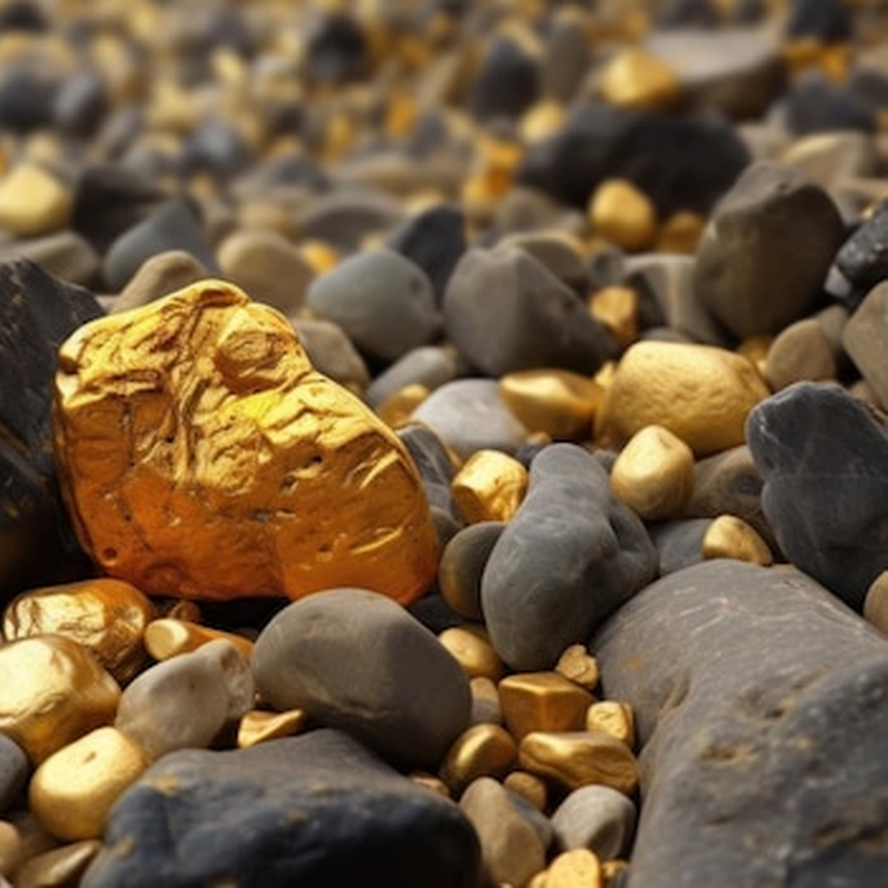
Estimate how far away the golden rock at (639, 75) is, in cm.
104.2
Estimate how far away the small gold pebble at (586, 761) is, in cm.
60.5
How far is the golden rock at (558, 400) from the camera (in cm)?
73.5
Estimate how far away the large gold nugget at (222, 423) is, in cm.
64.2
